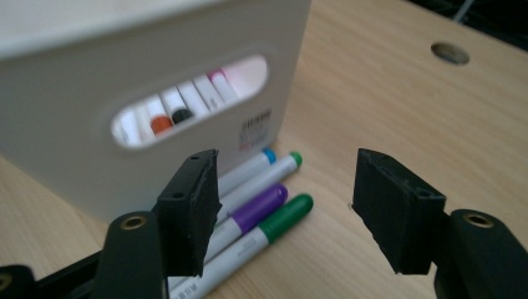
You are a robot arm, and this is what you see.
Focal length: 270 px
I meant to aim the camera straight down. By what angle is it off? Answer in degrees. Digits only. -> 35
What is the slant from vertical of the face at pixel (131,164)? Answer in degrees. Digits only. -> 3
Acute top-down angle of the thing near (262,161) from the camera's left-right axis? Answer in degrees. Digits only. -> 37
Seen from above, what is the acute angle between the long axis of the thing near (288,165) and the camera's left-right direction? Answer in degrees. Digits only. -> 39
